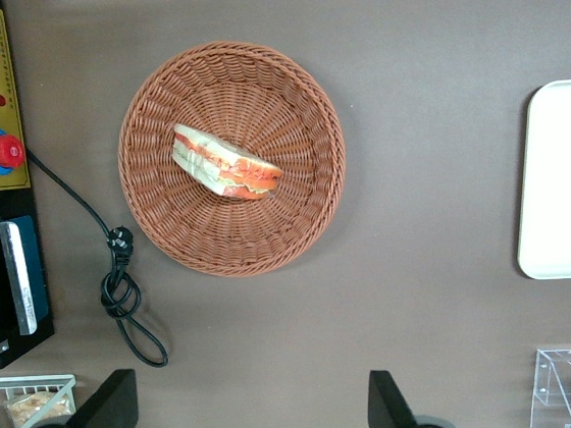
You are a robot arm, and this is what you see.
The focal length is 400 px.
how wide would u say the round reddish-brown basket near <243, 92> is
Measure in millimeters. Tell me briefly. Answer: About 288 mm, judging by the image.
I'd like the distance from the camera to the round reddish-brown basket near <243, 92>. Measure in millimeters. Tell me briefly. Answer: It's 523 mm away.
